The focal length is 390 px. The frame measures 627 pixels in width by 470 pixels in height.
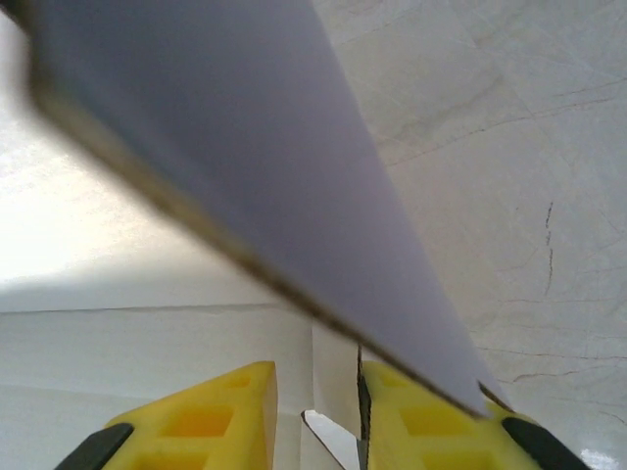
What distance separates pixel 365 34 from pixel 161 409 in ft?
0.709

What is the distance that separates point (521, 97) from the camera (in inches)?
7.36

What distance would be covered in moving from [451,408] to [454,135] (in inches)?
6.44

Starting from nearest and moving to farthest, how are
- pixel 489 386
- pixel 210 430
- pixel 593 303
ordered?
1. pixel 210 430
2. pixel 593 303
3. pixel 489 386

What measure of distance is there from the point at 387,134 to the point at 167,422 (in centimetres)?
18.7

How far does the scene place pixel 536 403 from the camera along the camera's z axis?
0.627 feet

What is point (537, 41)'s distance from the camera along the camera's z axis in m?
0.183

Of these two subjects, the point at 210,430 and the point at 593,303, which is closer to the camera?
the point at 210,430

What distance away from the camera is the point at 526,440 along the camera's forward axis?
0.058 meters

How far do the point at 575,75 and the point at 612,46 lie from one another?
0.056 ft

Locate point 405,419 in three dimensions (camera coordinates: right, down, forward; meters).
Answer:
(0.017, 0.033, 0.068)

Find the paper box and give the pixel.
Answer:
(295, 166)

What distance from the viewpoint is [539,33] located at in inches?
7.19

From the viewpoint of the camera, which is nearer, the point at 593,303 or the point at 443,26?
the point at 593,303

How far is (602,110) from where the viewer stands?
17.4cm

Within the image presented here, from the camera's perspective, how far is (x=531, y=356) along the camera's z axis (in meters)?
0.191

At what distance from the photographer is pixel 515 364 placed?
0.637ft

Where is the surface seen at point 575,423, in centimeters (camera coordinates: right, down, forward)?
(12.9, 9.1, 18.5)
